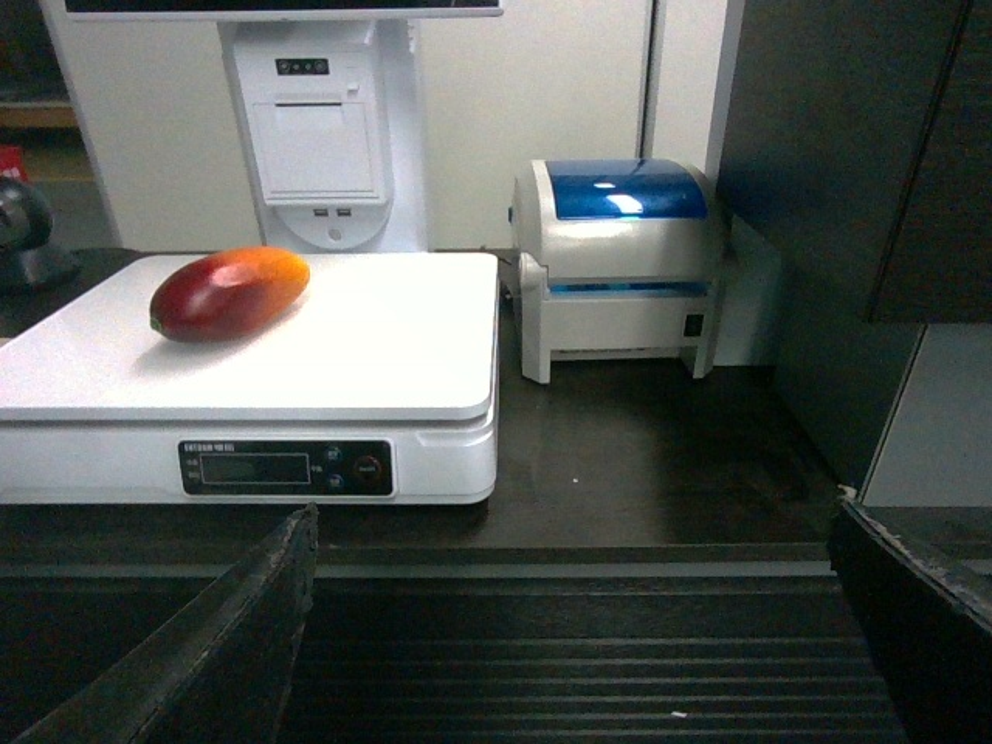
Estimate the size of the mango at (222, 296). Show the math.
Actual size ~ 11.4 cm
Edge pixels: (150, 311), (309, 279)
Size in pixels = sqrt((309 - 150)**2 + (311 - 279)**2) = 162 px
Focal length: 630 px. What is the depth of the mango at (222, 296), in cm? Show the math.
Distance from the camera = focal length * actual size / size in pixels = 630 * 11.4 / 162 = 44.3 cm
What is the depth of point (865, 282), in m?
0.293
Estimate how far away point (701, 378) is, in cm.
57.5
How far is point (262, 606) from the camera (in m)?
0.081
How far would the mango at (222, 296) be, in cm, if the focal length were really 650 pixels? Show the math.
Distance from the camera = focal length * actual size / size in pixels = 650 * 11.4 / 162 = 45.7 cm
